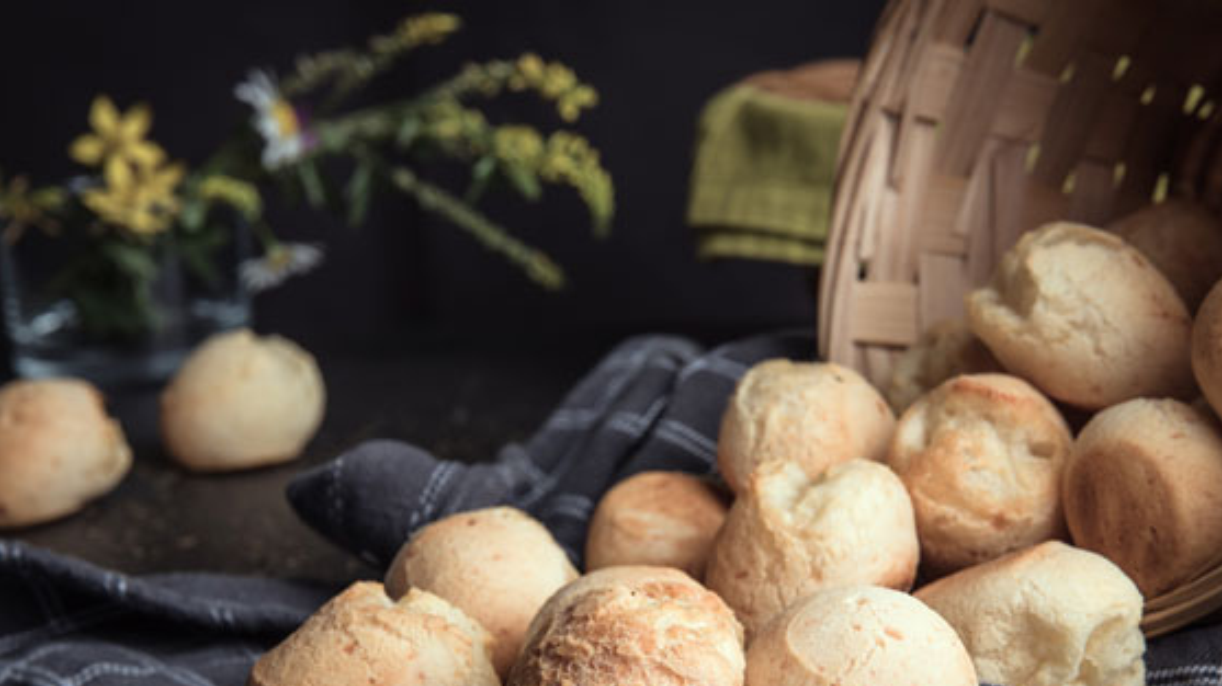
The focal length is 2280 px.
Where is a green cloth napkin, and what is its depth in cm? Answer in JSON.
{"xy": [764, 174], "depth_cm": 66.1}
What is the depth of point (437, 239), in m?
0.910
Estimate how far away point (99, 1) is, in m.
0.836
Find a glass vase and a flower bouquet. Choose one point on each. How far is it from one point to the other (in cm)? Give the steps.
Glass vase: at (139, 323), depth ≈ 74.0 cm
Flower bouquet: at (216, 218), depth ≈ 75.4 cm
Difference in the image plane ≈ 4.3 cm
Depth difference = 75.4 − 74.0 = 1.4 cm
Distance = √(difference in the image plane² + depth difference²) = √(4.3² + 1.4²) = 4.5 cm
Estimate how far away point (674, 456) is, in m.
0.581
